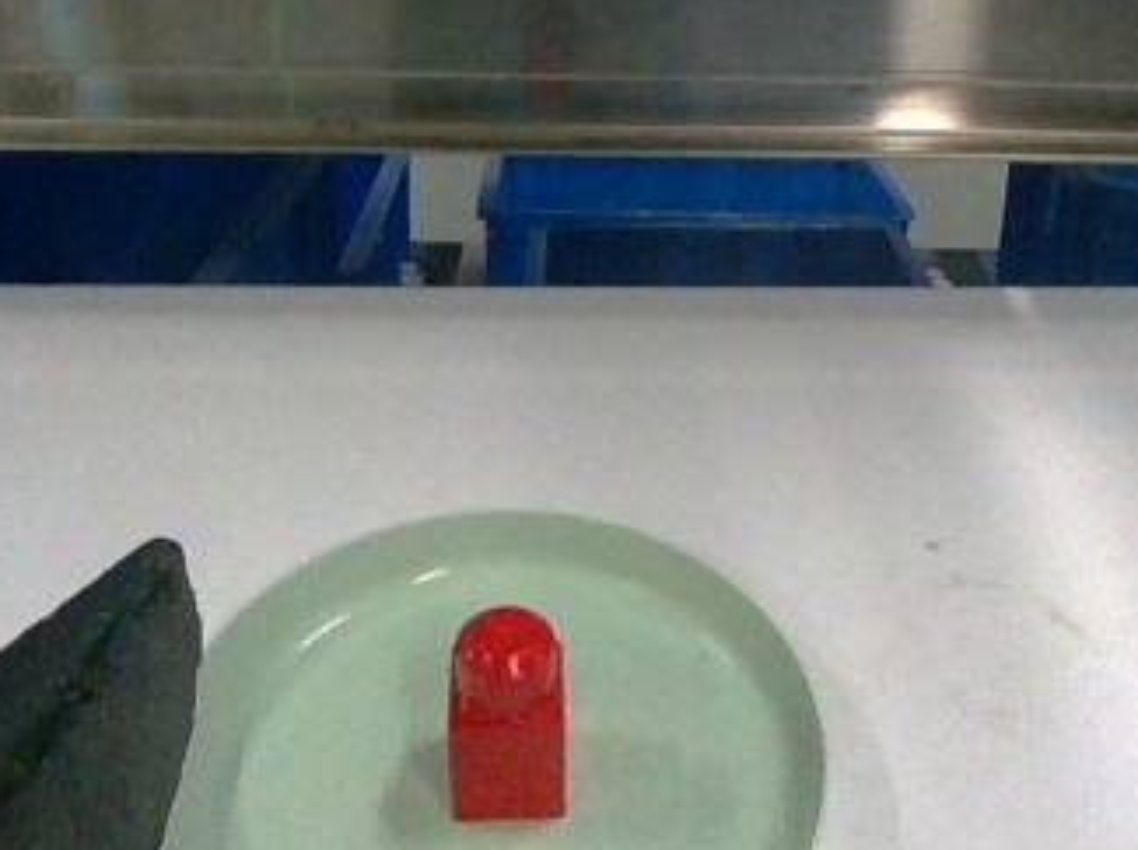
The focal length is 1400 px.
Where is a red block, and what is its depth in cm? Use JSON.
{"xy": [509, 715], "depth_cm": 36.1}
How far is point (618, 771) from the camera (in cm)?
39.5
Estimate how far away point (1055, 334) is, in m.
0.617
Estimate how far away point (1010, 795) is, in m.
0.395
